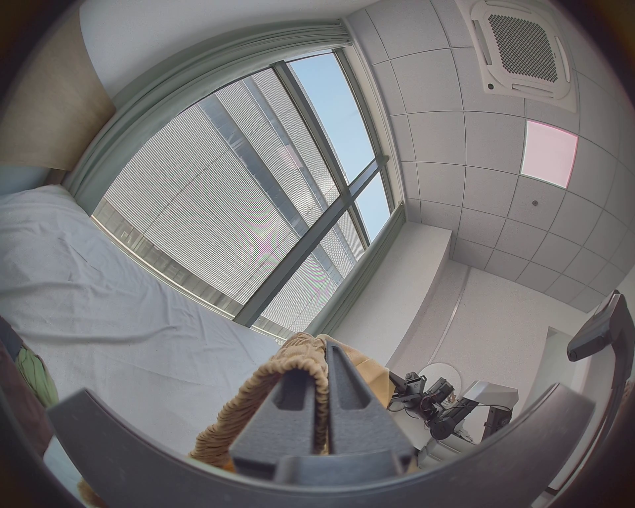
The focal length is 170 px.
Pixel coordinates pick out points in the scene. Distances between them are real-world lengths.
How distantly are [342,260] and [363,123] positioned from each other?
1754 millimetres

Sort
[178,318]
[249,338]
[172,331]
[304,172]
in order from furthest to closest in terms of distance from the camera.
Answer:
[304,172] → [249,338] → [178,318] → [172,331]

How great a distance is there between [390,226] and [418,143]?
117.9 centimetres

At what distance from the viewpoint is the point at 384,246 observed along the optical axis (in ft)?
7.879

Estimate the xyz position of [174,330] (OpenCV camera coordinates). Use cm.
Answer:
(-61.1, 32.8, 55.9)

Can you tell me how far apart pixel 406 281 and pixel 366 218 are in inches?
39.54

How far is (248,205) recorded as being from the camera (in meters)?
1.206

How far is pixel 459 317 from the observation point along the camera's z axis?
207.2 centimetres

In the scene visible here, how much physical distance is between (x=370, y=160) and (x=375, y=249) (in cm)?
120.6

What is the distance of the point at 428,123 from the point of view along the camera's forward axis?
1358mm

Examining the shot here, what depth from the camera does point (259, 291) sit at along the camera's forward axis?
4.778ft

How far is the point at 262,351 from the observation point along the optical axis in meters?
1.102

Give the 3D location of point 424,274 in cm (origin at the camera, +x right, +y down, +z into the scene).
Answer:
(143.3, 26.8, 207.0)

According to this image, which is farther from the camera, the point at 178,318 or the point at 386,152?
the point at 386,152

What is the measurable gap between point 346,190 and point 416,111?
47.25 inches

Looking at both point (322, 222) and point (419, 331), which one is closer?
point (322, 222)

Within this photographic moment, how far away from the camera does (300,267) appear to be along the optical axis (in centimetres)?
162.3

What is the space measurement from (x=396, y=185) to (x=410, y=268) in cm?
123.8

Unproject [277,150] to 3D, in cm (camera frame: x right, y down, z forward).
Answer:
(-32.0, -82.3, 122.5)

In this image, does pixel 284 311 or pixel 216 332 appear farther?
pixel 284 311

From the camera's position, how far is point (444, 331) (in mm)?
2075

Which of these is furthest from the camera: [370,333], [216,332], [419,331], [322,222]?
[419,331]

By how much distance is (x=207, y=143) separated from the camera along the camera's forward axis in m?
0.869
